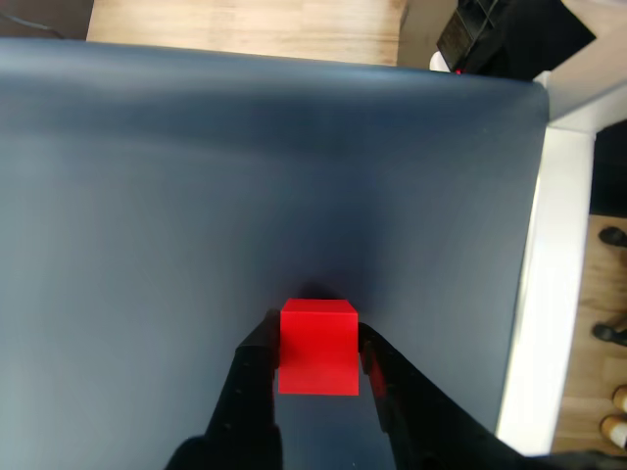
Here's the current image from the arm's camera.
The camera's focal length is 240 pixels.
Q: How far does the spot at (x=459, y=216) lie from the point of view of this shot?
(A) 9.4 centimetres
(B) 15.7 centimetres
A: B
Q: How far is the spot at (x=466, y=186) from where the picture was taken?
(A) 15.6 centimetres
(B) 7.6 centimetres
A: A
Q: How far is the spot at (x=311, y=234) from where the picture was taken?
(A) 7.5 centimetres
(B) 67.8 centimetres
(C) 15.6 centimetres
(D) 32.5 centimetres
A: C
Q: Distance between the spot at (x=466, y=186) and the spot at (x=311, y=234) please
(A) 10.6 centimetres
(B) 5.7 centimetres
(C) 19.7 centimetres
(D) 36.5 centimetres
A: A
